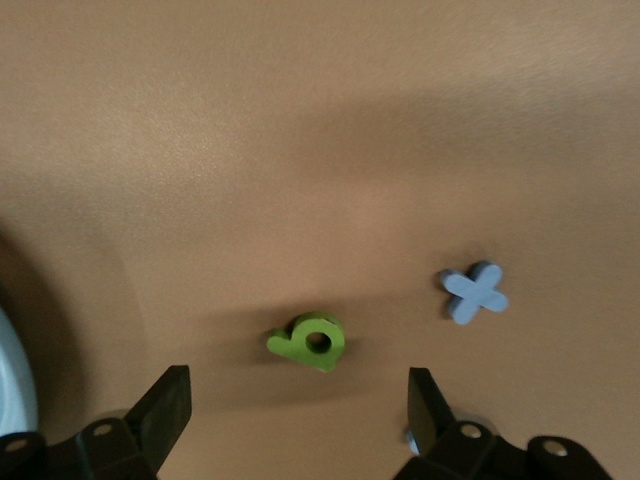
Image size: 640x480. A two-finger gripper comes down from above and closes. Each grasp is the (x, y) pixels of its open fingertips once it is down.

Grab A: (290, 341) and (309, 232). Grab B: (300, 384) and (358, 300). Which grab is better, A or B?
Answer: B

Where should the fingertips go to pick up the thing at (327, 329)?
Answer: [[289, 374], [328, 289]]

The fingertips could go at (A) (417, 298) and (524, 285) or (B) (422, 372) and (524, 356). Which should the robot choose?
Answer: A

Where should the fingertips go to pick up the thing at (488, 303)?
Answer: [[418, 303], [523, 278]]

